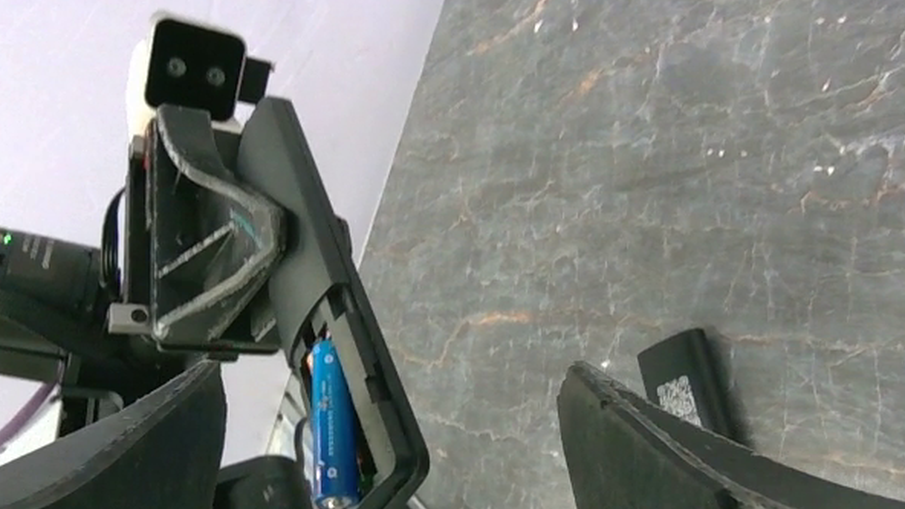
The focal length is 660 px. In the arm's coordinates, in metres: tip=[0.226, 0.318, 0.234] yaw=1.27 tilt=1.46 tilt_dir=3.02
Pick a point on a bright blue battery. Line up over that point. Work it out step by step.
Bright blue battery: at (337, 485)
Spot straight below the gripper: (880, 481)
Error right in the image ≈ -0.017 m
Error up in the image ≈ -0.022 m
Image right, in the arm's axes = (cos(yaw), sin(yaw)) = (cos(1.27), sin(1.27)) = (0.296, 0.955)
Image up, in the arm's axes = (-sin(yaw), cos(yaw)) = (-0.955, 0.296)
Move = error right * image right + error up * image up = -0.017 * (0.296, 0.955) + (-0.022) * (-0.955, 0.296) = (0.016, -0.023) m
Target = tip + move = (0.226, 0.318) + (0.016, -0.023) = (0.242, 0.295) m
Length of the move = sqrt(0.016^2 + (-0.023)^2) = 0.028 m
Lined up before the move (within 0.02 m)? 0.028 >= 0.02, so no
